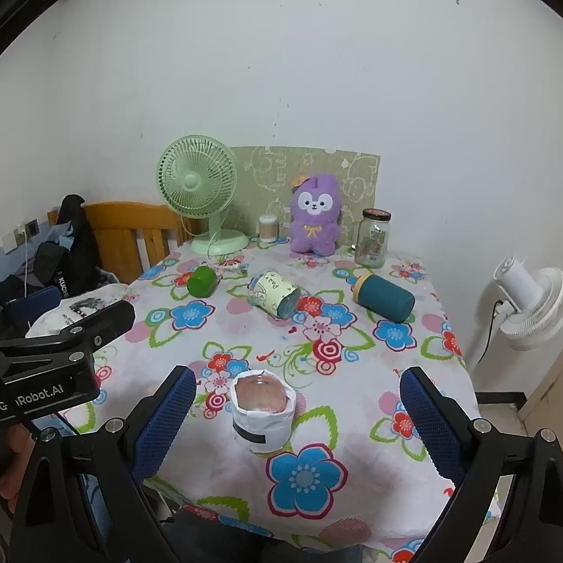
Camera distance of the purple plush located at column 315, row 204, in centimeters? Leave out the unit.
67.5
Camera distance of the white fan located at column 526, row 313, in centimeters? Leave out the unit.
55.7
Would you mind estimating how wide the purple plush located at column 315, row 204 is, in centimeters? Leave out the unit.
12.4
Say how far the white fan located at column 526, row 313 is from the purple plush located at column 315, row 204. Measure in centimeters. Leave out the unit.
69.2
